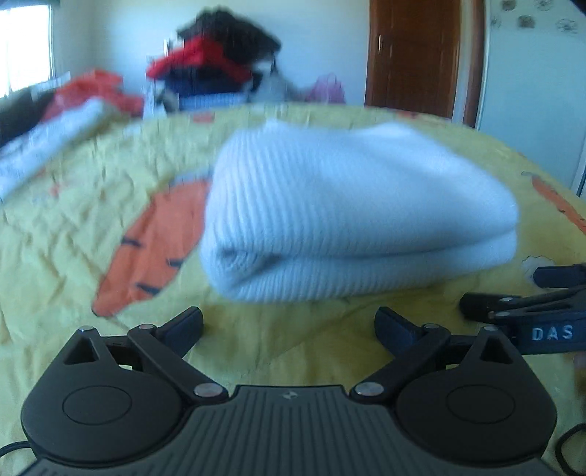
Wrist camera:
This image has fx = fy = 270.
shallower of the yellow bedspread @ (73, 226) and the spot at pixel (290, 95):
The yellow bedspread @ (73, 226).
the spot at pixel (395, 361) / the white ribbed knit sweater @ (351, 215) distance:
8 cm.
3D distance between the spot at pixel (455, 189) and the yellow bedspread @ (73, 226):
34 cm.
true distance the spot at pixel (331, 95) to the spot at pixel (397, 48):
82 cm.
